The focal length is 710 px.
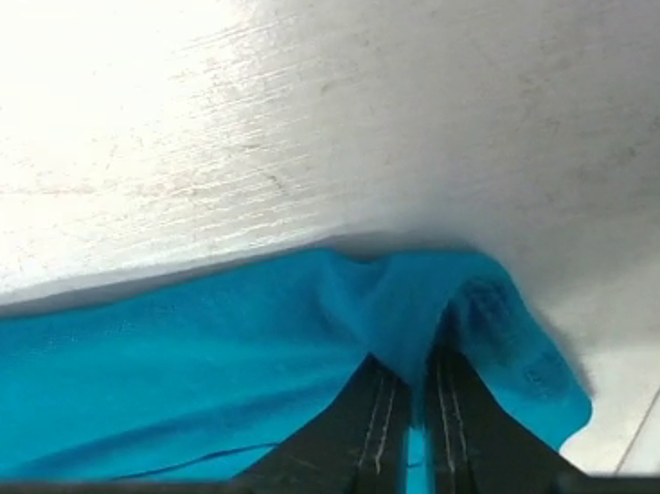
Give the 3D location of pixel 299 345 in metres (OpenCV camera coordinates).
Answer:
(-0.005, 0.018, 0.133)

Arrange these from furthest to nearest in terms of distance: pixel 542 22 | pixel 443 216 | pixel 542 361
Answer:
1. pixel 542 361
2. pixel 443 216
3. pixel 542 22

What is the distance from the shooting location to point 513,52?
94 millimetres

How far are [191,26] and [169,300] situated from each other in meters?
0.055

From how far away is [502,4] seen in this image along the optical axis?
89 millimetres

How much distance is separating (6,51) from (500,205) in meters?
0.074

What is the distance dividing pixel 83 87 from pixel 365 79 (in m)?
0.038

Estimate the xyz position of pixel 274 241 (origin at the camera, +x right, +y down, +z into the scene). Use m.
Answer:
(-0.009, -0.001, 0.123)

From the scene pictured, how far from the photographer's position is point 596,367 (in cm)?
15.0

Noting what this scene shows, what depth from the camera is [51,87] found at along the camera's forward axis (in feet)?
0.333

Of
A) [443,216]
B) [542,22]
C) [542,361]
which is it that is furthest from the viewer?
[542,361]

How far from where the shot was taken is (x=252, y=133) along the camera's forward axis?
106mm

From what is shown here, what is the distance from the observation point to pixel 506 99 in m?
0.099

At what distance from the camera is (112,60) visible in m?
0.098

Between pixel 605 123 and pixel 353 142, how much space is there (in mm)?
38

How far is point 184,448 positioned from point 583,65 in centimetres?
11.3

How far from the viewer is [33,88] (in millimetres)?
102

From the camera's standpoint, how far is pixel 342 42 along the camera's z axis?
3.72 inches

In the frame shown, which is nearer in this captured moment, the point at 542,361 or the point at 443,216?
the point at 443,216

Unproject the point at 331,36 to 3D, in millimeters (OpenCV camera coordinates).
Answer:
(0, -27, 94)

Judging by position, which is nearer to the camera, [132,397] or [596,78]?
[596,78]

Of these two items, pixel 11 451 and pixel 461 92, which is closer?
pixel 461 92

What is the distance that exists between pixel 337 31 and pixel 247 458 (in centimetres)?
10.1
